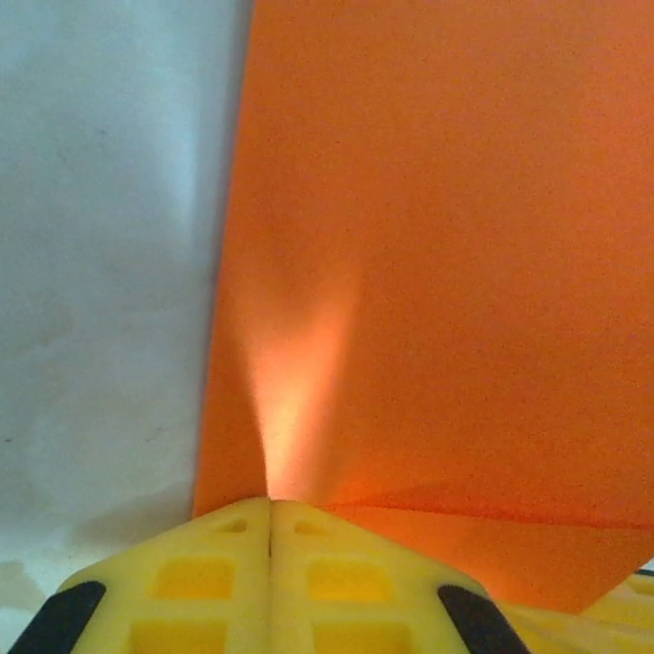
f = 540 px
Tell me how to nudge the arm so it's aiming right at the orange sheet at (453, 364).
Adjust 35 mm to the right and 21 mm up.
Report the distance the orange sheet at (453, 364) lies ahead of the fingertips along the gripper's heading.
21 mm.
